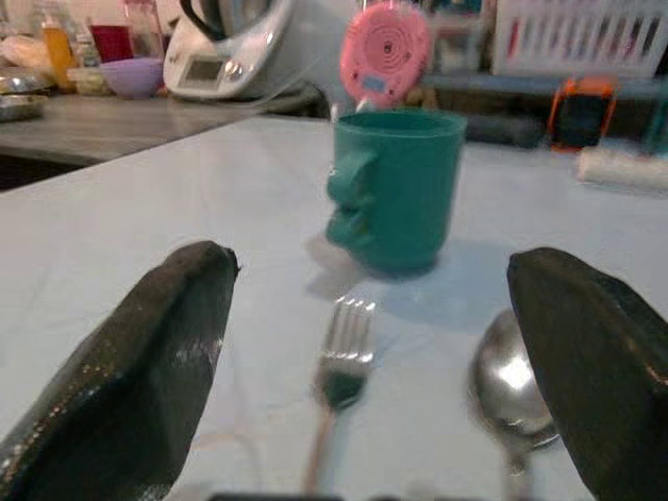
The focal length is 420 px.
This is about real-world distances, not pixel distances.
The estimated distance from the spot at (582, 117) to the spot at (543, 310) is 54.4 centimeters.
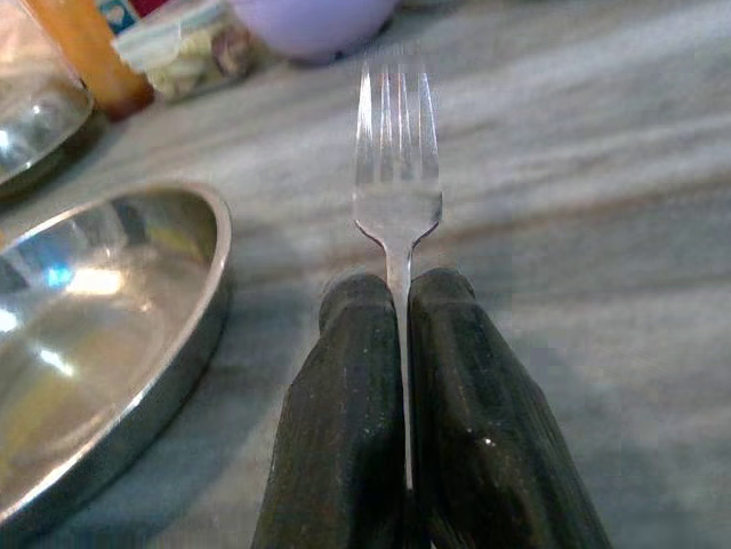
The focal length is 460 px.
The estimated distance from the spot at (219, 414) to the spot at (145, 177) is 20.8 centimeters.
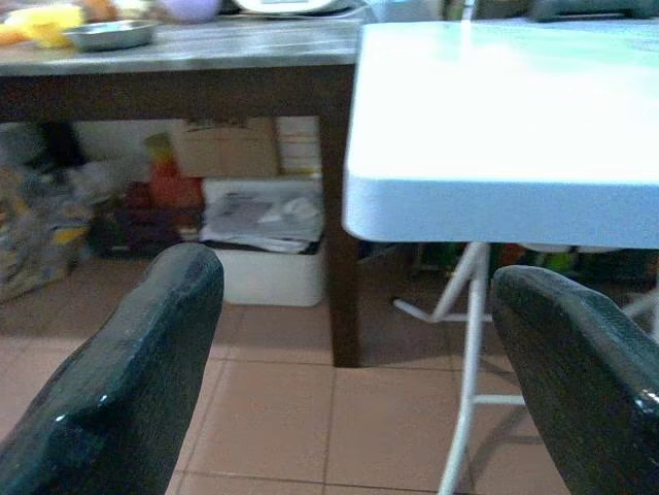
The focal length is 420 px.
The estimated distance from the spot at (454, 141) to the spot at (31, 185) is 137.0 centimeters.
